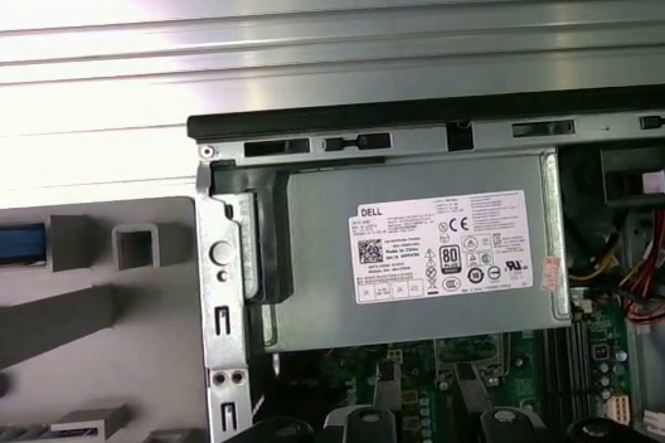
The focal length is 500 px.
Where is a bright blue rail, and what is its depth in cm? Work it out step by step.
Position in the image: (19, 242)
Opposite edges: (20, 225), (20, 264)
Apparent size = 264 - 225 = 39 px
Real size: about 2.4 cm
Distance = focal length * real size / apparent size = 500 * 2.4 / 39 = 30.8 cm
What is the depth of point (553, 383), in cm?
35.1
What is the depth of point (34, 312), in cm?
27.6
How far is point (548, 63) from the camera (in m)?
0.385
